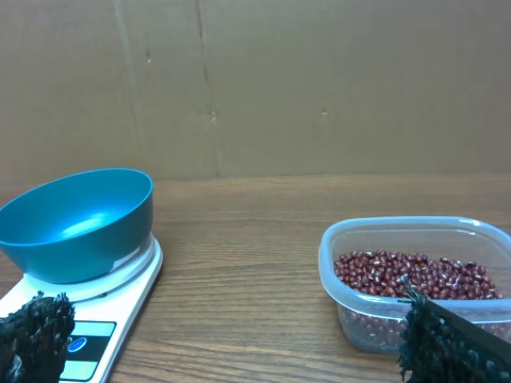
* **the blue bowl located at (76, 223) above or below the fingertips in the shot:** above
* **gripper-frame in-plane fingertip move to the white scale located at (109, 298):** left: 13.4 centimeters, down: 16.9 centimeters
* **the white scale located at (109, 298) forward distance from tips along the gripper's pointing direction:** 19.4 centimeters
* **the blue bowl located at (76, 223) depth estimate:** 43.6 centimeters
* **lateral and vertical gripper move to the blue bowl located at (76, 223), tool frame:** left: 21.2 centimeters, down: 14.9 centimeters
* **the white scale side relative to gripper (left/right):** left
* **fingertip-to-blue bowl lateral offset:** left: 21.2 centimeters
